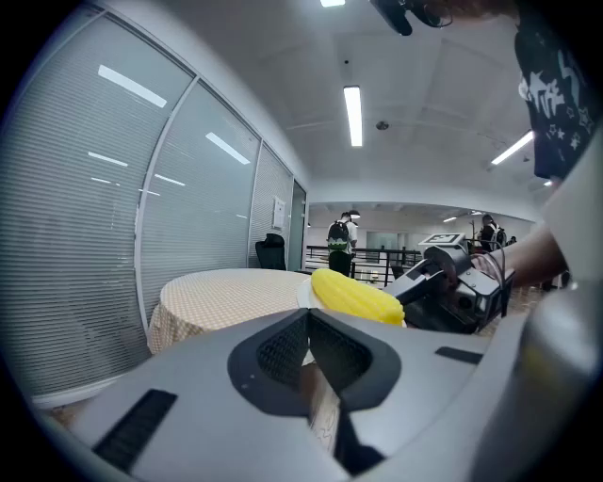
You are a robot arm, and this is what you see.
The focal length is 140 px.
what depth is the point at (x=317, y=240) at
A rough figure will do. Around 4.4 metres
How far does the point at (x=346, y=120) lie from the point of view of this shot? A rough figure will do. Around 2.0 metres
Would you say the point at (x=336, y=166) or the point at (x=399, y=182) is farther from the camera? The point at (x=336, y=166)
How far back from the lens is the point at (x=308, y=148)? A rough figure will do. Around 3.0 metres
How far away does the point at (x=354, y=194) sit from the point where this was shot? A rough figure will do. Around 2.9 metres
